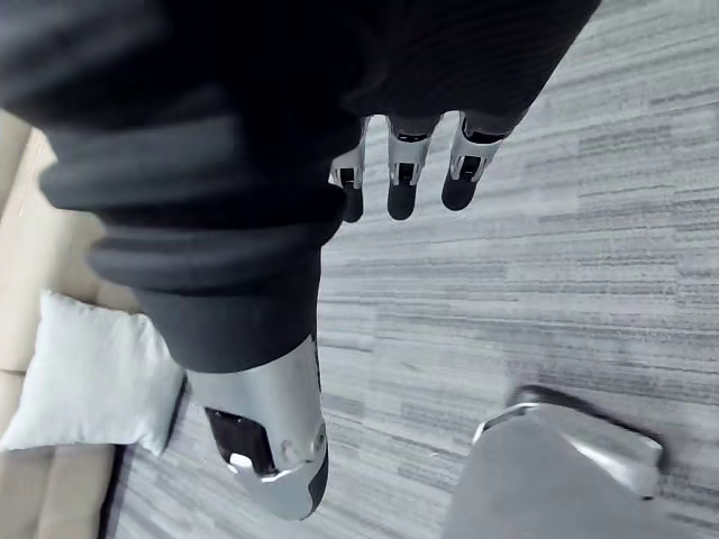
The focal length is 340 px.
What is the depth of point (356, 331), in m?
0.740
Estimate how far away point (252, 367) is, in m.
0.065
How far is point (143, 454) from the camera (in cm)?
100.8
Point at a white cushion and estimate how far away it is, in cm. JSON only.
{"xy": [103, 378], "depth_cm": 92.3}
